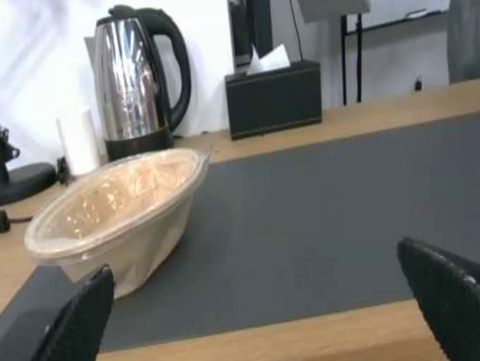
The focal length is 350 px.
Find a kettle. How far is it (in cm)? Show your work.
Pixel: (139, 118)
Endpoints: (95, 86), (190, 71)
Apparent size = √((190 - 95)² + (86 - 71)²) = 96 px
True size ≈ 20.1 cm
Depth = focal length · true size / apparent size = 350 · 20.1 / 96 = 73.3 cm
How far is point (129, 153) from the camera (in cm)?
72.2
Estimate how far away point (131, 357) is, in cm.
25.3
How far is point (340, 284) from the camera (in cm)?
27.9
